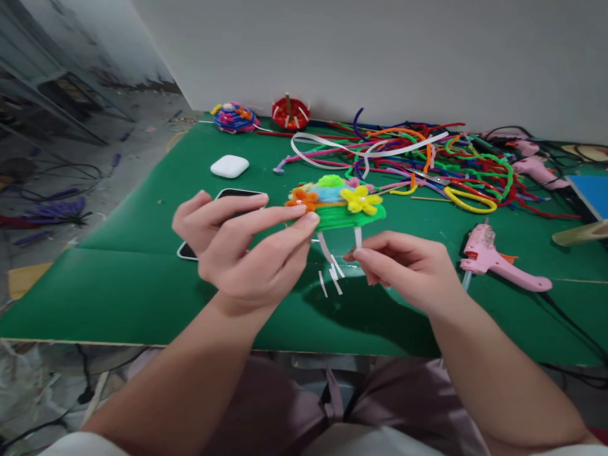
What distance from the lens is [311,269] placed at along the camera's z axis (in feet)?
0.88

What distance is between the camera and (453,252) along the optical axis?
269 millimetres

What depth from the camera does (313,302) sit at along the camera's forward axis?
247 mm

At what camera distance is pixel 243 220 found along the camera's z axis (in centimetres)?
11.3

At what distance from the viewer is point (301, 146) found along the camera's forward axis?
41.2 centimetres

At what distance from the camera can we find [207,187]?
0.36 m

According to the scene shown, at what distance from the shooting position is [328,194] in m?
0.14

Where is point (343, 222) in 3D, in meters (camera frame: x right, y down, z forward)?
(0.025, -0.005, 0.126)

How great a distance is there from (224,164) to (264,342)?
349 millimetres

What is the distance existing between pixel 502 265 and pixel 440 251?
206 mm

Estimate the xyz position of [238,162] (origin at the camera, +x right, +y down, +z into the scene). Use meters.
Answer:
(-0.111, -0.153, 0.374)

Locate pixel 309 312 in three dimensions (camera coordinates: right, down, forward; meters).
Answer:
(0.008, 0.135, 0.242)

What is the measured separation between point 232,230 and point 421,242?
12.4cm

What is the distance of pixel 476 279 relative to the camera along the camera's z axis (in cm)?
24.2

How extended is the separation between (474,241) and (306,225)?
280 mm

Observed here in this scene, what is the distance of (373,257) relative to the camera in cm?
13.3

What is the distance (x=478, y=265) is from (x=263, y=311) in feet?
0.91
